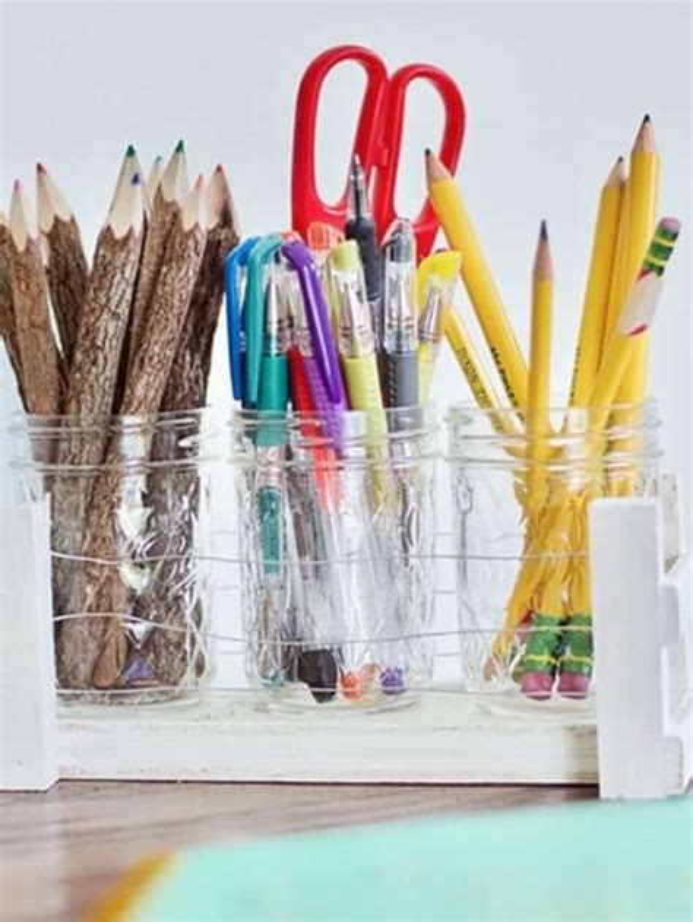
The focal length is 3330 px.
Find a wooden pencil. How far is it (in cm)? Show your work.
Location: (184, 477)
Edge pixels: (158, 678), (220, 165)
Size in pixels = √((220 − 158)² + (678 − 165)²) = 517 px
Actual size ≈ 17.0 cm
Depth = focal length × actual size ÷ size in pixels = 3330 × 17.0 ÷ 517 = 109.5 cm
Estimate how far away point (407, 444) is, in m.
1.079
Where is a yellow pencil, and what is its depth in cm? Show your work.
Location: (538, 370)
Edge pixels: (535, 513), (544, 221)
Size in pixels = √((544 − 535)² + (513 − 221)²) = 292 px
Actual size ≈ 9.4 cm
Depth = focal length × actual size ÷ size in pixels = 3330 × 9.4 ÷ 292 = 107.2 cm
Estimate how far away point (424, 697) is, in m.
1.085
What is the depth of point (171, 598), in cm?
109.1
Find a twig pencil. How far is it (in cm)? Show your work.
Location: (142, 396)
Edge pixels: (76, 686), (199, 181)
Size in pixels = √((199 − 76)² + (686 − 181)²) = 520 px
Actual size ≈ 16.9 cm
Depth = focal length × actual size ÷ size in pixels = 3330 × 16.9 ÷ 520 = 108.2 cm
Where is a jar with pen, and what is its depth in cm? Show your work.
Location: (332, 472)
Edge pixels: (297, 240), (345, 700)
Size in pixels = √((345 − 297)² + (700 − 240)²) = 462 px
Actual size ≈ 14.9 cm
Depth = focal length × actual size ÷ size in pixels = 3330 × 14.9 ÷ 462 = 107.4 cm
